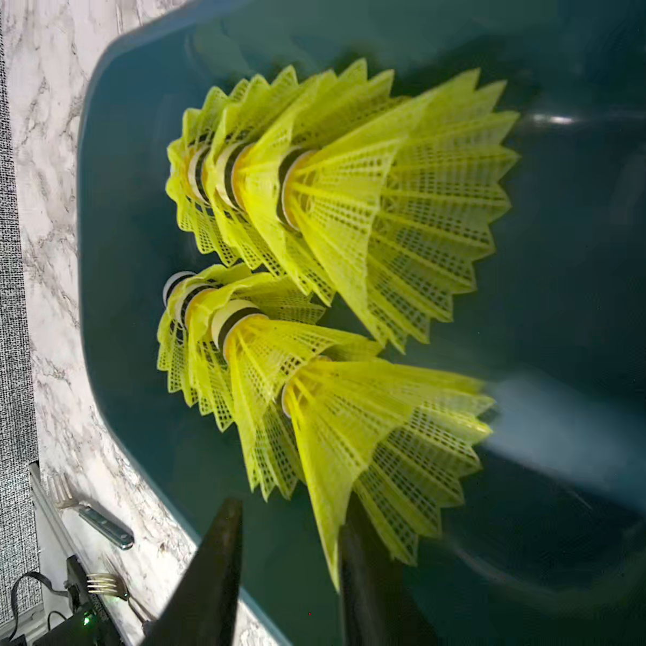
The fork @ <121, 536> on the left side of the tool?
Yes.

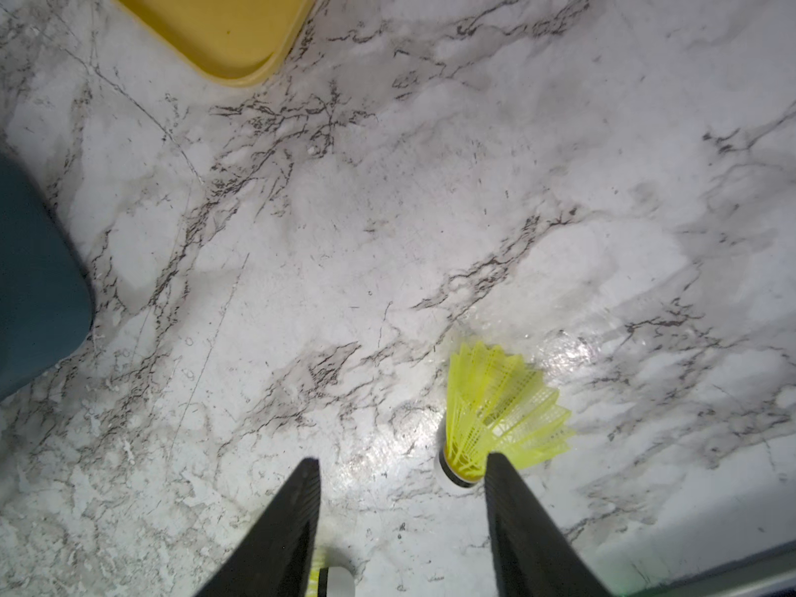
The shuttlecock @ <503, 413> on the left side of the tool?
No.

